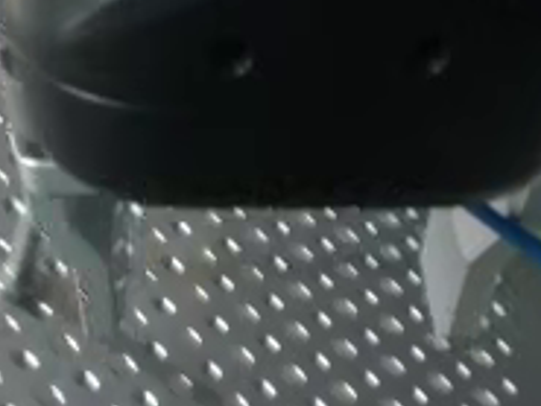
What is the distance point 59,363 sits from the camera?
275mm

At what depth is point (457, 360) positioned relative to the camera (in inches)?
13.79

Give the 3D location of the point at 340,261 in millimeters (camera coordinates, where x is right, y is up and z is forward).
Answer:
(28, -24, 362)

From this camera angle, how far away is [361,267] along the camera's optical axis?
0.364m

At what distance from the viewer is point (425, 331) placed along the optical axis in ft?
1.160

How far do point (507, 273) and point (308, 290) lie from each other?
0.351 ft

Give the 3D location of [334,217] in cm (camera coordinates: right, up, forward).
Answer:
(2.7, -0.6, 37.8)

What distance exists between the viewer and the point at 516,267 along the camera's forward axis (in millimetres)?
407

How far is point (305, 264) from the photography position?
1.154ft

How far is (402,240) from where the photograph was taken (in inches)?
15.20

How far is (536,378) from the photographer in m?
0.363

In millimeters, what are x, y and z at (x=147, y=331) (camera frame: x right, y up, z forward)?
(-42, -44, 298)

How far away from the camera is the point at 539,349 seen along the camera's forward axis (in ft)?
1.232

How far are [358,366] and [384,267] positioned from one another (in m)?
0.057
